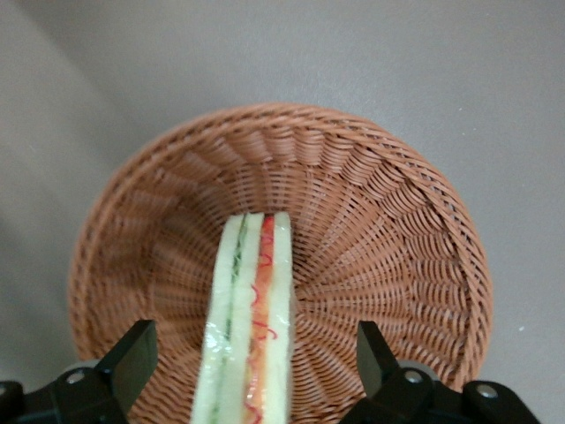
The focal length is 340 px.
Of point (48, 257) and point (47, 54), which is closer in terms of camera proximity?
point (47, 54)

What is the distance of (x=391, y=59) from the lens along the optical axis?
10.04 inches

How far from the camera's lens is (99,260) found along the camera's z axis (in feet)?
0.785

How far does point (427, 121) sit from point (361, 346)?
0.195 metres

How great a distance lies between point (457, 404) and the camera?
0.324ft

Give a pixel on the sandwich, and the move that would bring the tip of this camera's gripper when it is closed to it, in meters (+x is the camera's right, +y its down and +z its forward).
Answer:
[252, 301], offset (-0.008, 0.000, 0.048)

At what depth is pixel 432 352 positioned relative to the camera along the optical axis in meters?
0.262

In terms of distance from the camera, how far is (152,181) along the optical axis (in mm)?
230

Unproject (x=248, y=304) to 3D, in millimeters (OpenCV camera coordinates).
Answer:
(-22, 54, 211)

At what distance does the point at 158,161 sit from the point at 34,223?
0.482 feet

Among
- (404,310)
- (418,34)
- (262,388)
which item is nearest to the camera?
(262,388)

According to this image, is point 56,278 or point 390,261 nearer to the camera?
point 390,261

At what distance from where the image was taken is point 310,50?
254 mm

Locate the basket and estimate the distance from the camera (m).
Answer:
[380, 185], 0.246 m

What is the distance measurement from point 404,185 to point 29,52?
0.959 ft

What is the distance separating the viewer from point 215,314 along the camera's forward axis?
0.210 m

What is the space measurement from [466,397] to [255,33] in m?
0.254

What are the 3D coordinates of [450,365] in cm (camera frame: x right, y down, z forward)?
(12.1, 10.9, 24.9)

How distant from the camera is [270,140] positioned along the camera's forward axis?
0.761 ft
